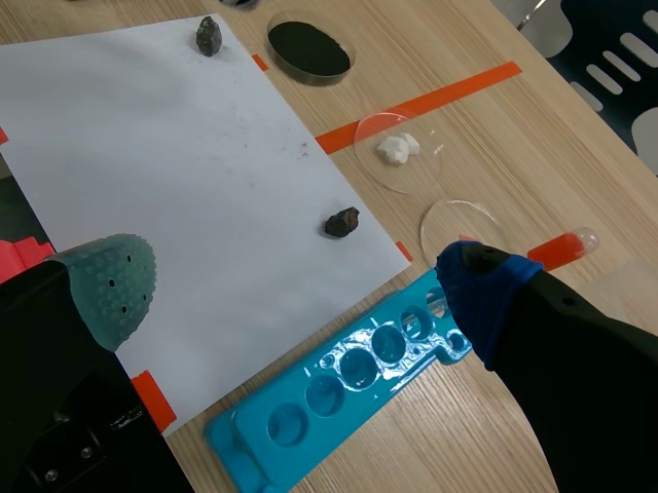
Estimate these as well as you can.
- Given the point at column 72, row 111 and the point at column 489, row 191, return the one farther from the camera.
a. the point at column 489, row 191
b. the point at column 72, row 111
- a
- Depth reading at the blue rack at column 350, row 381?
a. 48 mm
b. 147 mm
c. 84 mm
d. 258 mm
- d
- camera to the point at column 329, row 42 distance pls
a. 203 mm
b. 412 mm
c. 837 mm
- b
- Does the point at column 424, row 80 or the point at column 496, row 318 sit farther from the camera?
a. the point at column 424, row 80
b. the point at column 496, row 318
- a
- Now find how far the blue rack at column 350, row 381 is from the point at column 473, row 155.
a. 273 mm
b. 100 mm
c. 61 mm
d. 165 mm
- a
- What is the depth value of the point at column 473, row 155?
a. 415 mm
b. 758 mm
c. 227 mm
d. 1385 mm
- a
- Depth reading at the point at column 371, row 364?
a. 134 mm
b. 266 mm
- b
